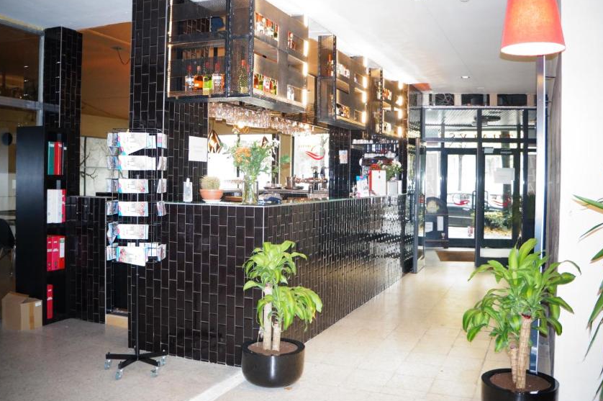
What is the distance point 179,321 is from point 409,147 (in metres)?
5.67

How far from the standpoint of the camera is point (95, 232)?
5867mm

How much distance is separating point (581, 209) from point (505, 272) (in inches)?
30.4

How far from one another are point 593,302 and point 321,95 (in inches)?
151

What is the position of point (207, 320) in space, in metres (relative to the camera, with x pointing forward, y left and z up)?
(4.57, 0.78, -0.99)

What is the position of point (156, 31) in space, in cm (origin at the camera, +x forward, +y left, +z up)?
(485, 130, 152)

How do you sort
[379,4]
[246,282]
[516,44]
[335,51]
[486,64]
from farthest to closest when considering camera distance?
[486,64] → [335,51] → [379,4] → [246,282] → [516,44]

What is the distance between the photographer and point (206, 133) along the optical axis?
533cm

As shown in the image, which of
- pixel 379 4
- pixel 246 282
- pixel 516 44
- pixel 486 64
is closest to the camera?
pixel 516 44

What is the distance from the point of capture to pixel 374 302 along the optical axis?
6843mm

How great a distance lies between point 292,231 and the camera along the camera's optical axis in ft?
15.7

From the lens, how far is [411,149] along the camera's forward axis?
940 centimetres

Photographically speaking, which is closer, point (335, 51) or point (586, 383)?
point (586, 383)

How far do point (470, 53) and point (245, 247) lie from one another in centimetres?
454

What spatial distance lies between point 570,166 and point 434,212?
7551mm

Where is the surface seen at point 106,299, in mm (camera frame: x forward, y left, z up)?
(5753, 2042, -1033)

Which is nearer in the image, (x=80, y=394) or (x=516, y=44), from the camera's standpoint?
(x=516, y=44)

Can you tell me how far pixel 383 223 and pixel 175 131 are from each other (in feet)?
11.7

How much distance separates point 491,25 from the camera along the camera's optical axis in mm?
5955

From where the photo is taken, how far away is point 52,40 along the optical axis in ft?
19.7

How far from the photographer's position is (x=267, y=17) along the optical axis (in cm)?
469

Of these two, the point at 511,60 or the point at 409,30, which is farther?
the point at 511,60

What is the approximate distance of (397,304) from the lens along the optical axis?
22.1 feet
